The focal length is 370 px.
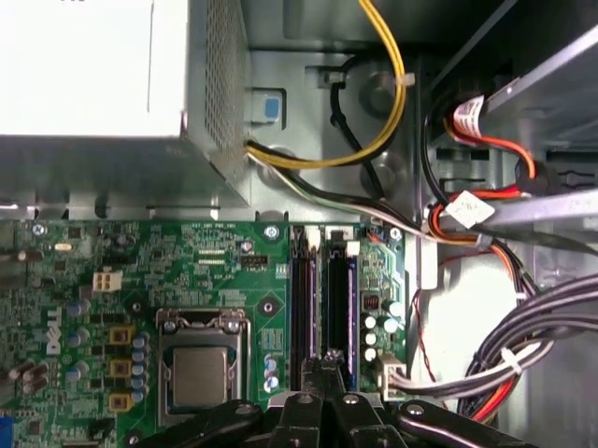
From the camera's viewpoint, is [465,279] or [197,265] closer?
[197,265]

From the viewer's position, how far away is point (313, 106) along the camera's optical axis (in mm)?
231

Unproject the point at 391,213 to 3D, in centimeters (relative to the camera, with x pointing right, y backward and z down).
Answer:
(5.4, -21.1, -0.9)

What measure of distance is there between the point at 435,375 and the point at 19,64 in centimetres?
24.5

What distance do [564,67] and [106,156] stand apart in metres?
0.14

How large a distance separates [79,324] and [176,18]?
0.19 m

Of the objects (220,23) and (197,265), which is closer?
(220,23)

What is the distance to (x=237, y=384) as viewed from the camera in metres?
0.21

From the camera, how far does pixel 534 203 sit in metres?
0.12

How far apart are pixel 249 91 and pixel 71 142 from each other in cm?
14.4

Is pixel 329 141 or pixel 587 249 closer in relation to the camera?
pixel 587 249

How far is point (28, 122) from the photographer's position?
0.07m

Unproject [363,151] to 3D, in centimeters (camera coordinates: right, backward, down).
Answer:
(3.2, -17.8, -3.7)

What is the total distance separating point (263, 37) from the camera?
0.716 feet

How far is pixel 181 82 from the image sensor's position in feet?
0.25

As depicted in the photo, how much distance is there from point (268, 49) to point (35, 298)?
7.97 inches

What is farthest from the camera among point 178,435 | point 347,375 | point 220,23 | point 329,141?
point 329,141

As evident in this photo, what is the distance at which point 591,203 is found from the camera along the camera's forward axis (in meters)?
0.10

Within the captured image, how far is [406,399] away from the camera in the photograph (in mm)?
190

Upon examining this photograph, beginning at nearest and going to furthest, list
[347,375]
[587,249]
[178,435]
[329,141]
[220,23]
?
[178,435] < [220,23] < [587,249] < [347,375] < [329,141]

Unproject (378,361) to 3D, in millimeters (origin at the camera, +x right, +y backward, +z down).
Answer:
(44, -201, 72)

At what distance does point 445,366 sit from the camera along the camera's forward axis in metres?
0.23

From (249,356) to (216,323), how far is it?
0.087ft
